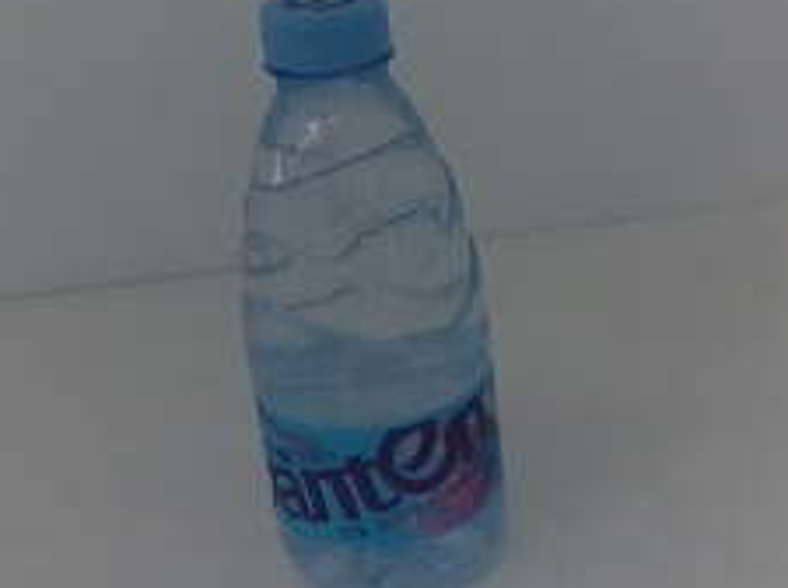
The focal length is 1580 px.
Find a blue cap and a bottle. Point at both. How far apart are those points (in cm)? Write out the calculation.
Blue cap: at (323, 22), depth ≈ 37.5 cm
Bottle: at (362, 267), depth ≈ 39.2 cm
Offset across the image ≈ 5.9 cm
Depth offset = 39.2 − 37.5 = 1.7 cm
Total distance = √(offset across the image² + depth offset²) = √(5.9² + 1.7²) = 6.1 cm
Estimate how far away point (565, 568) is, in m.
0.446
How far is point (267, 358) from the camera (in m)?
0.408
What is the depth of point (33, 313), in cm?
64.4
